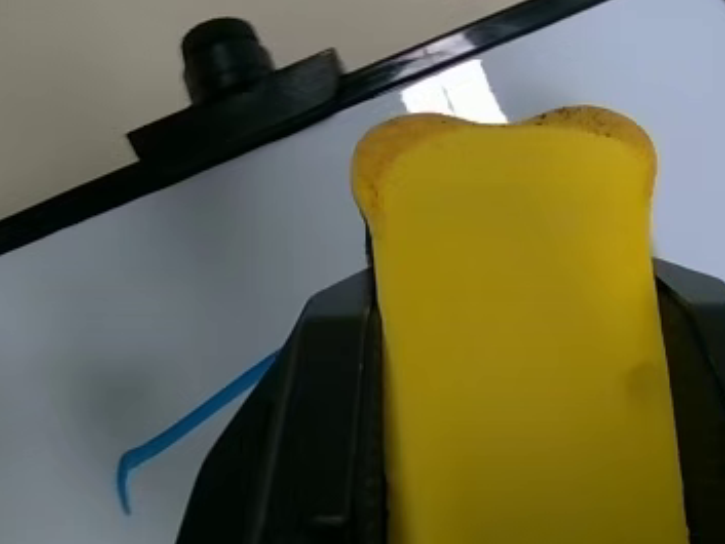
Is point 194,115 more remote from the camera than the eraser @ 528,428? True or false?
true
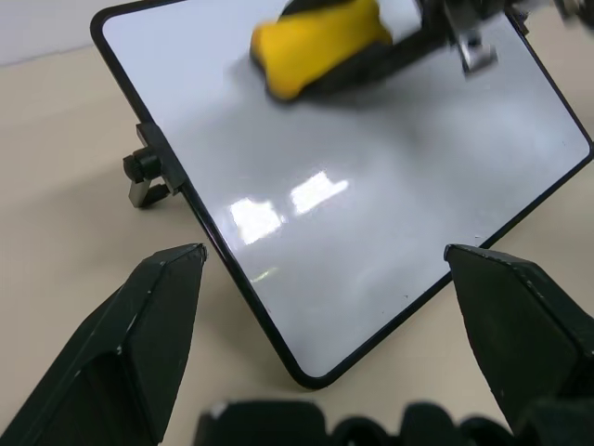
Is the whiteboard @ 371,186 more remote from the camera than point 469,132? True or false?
false
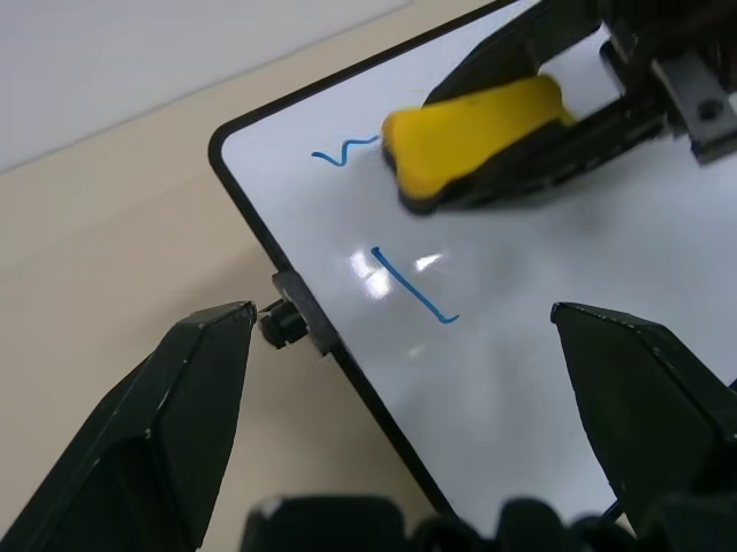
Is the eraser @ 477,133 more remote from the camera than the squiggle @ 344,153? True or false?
false
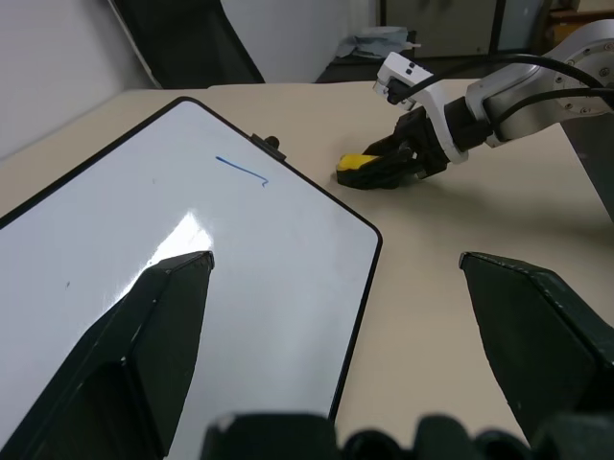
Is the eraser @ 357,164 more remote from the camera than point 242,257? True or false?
true
